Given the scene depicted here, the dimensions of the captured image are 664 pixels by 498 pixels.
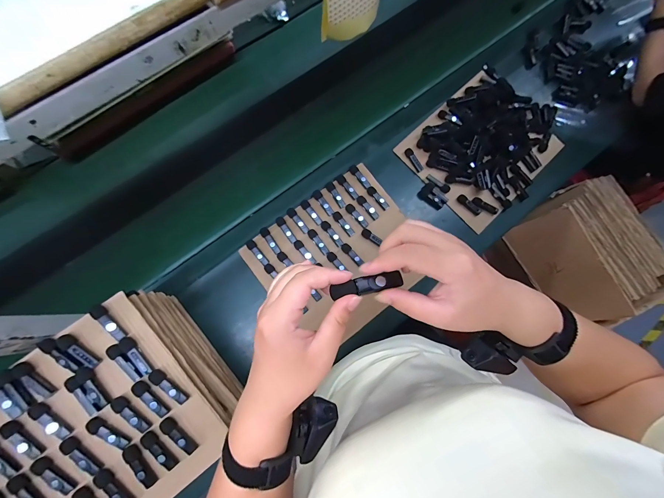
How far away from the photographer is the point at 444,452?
20.9 cm

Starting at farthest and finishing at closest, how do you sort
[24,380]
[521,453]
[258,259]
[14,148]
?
[258,259]
[24,380]
[14,148]
[521,453]

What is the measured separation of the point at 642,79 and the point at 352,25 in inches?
33.96

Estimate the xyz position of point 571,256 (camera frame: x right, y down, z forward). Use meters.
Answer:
(0.620, 0.021, 0.738)

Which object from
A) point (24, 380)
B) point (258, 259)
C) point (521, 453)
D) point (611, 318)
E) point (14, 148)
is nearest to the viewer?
point (521, 453)

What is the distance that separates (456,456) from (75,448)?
1.691 ft

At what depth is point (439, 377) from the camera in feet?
1.103

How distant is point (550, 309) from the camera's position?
262 millimetres

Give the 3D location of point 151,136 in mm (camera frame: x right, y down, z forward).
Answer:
(-454, -283, 716)

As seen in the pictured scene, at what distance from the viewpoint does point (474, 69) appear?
30.18 inches

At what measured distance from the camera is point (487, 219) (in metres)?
0.686

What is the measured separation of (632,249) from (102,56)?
1.119m

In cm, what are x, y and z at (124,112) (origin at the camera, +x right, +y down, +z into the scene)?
(-49.2, -32.3, 67.5)

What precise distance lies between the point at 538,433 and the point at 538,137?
0.775 metres

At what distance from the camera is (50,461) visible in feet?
1.329

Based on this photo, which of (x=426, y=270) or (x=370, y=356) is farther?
(x=370, y=356)

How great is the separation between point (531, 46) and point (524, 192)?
43.4 cm

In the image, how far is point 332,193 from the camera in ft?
2.125

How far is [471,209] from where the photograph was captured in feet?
2.251

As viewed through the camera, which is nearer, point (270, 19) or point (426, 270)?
point (426, 270)

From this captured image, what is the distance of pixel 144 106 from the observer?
2.274 ft

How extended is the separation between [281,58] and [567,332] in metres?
0.792

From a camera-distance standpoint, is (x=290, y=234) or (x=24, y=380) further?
(x=290, y=234)
